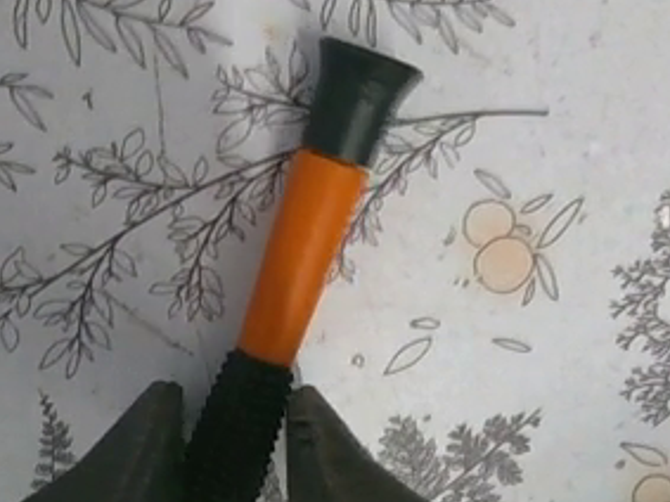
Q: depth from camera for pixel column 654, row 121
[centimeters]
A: 15.5 cm.
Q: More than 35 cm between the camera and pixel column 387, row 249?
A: No.
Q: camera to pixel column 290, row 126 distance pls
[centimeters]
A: 14.3 cm.
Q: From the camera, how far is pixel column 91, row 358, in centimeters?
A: 14.3 cm.
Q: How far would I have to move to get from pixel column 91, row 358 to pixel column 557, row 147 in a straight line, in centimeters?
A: 8.2 cm.
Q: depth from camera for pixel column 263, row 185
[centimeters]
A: 14.4 cm.
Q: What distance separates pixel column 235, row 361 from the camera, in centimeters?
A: 14.4 cm.
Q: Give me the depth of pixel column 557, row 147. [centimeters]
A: 15.3 cm.
